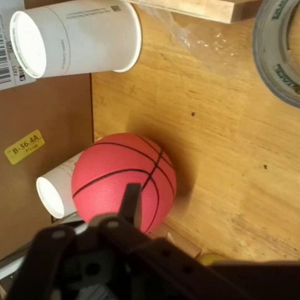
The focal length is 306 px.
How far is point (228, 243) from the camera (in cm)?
36.5
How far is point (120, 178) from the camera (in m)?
0.296
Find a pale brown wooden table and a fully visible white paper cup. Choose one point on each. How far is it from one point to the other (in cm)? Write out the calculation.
Pale brown wooden table: pixel (231, 133), depth ≈ 30.4 cm
Fully visible white paper cup: pixel (77, 39), depth ≈ 28.7 cm
Gap across the image ≈ 17.2 cm
Depth gap = 30.4 - 28.7 = 1.7 cm
Total distance = √(gap across the image² + depth gap²) = √(17.2² + 1.7²) = 17.3 cm
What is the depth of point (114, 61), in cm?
33.3
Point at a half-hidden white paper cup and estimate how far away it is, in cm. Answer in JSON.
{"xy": [60, 184], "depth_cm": 37.4}
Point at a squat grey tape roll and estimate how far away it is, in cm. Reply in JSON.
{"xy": [271, 54], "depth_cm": 21.3}
